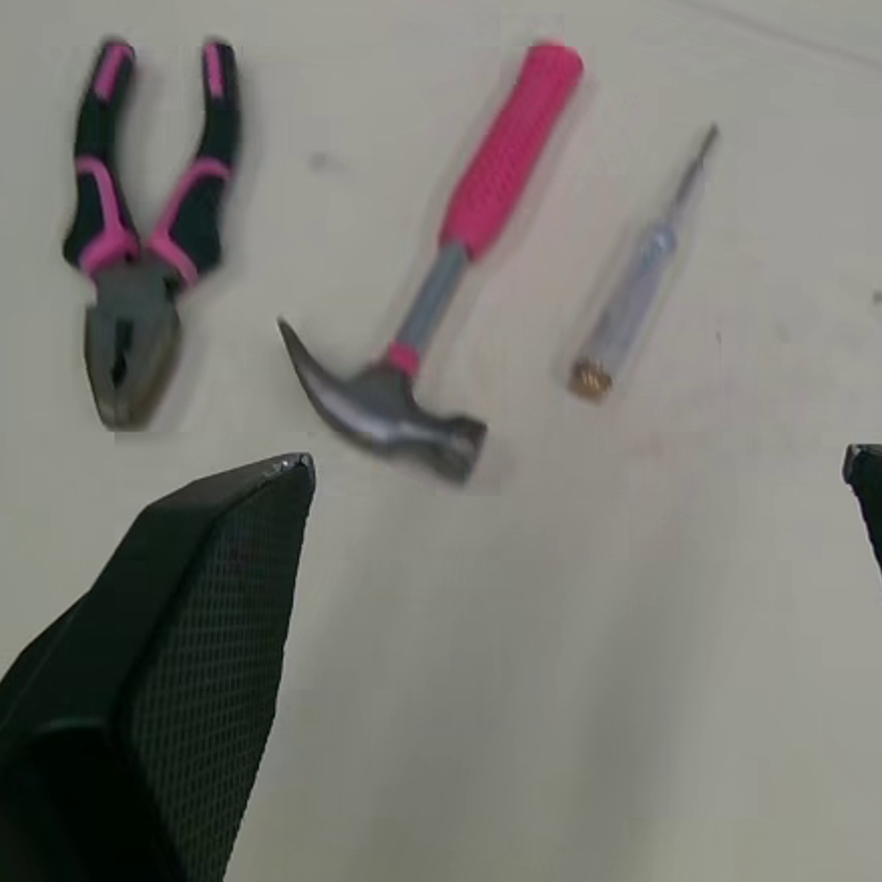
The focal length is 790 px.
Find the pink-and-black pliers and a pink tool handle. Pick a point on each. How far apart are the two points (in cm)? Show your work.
Pink-and-black pliers: at (141, 278), depth ≈ 25.0 cm
Pink tool handle: at (489, 189), depth ≈ 27.4 cm
Difference across the image ≈ 11.5 cm
Depth difference = 27.4 − 25.0 = 2.4 cm
Straight-line distance = √(difference across the image² + depth difference²) = √(11.5² + 2.4²) = 11.7 cm
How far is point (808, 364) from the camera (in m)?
0.268
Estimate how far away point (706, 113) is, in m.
0.311
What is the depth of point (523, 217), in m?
0.284
